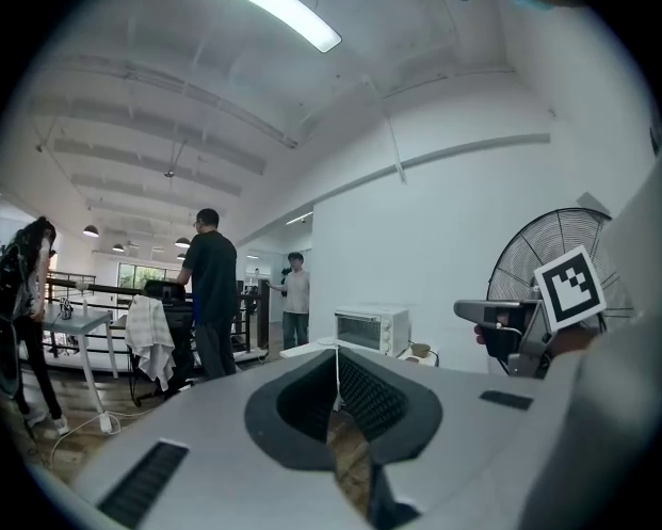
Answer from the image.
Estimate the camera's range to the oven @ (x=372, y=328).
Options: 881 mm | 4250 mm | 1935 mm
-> 881 mm
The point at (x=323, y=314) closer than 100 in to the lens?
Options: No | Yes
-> Yes
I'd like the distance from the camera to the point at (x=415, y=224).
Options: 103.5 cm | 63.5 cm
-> 103.5 cm
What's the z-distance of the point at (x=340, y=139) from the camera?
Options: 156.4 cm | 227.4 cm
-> 156.4 cm
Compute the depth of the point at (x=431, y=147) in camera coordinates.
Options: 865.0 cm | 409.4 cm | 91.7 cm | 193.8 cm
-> 91.7 cm
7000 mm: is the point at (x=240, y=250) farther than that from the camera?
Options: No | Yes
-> No
